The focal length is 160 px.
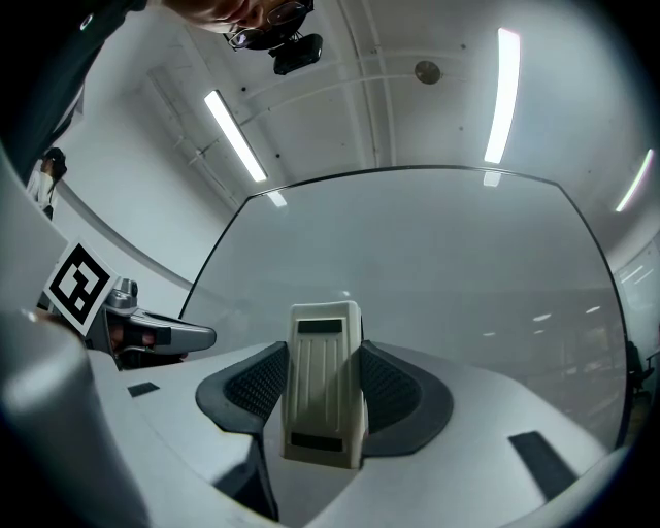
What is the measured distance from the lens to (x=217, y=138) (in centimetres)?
158.8

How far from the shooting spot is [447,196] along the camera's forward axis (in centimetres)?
29.2

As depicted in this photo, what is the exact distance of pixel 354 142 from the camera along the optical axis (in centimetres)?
173.3

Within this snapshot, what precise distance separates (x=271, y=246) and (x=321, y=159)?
2190 millimetres

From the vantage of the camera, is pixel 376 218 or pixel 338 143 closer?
pixel 376 218

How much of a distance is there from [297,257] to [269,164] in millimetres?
2495

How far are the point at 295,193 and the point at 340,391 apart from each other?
540 millimetres

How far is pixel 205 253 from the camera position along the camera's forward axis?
7.524 ft

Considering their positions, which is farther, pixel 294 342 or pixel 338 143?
pixel 338 143

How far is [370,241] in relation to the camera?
0.951 ft

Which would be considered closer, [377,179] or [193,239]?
[377,179]

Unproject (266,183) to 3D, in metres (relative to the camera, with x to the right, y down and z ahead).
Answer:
(-1.083, -1.380, 2.378)

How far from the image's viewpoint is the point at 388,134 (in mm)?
1504

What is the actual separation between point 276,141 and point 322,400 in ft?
8.492

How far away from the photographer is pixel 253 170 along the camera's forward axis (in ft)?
5.302

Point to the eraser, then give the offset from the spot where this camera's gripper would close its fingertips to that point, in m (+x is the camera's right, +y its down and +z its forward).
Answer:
(325, 385), offset (0.004, 0.023, -0.023)

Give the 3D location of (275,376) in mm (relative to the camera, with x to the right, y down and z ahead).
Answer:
(-33, 70, 81)

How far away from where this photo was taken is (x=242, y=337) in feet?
0.842
